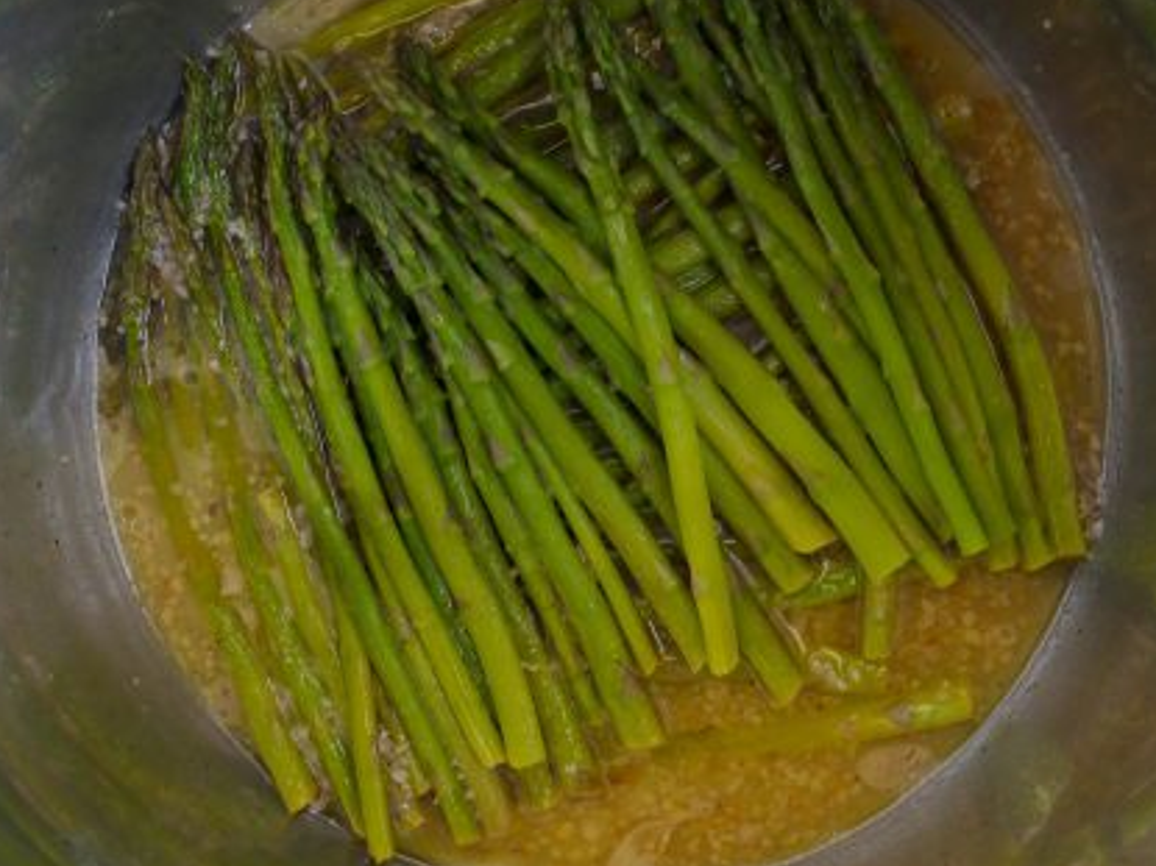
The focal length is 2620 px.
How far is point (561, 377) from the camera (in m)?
0.52
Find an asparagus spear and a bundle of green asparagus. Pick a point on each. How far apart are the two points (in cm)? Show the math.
Asparagus spear: at (307, 466), depth: about 53.0 cm
Bundle of green asparagus: at (572, 368), depth: about 51.7 cm
Difference in the image plane: about 5.7 cm
Depth difference = 53.0 - 51.7 = 1.3 cm
Distance = sqrt(difference in the image plane^2 + depth difference^2) = sqrt(5.7^2 + 1.3^2) = 5.8 cm
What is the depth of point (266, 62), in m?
0.55
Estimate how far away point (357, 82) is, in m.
0.56
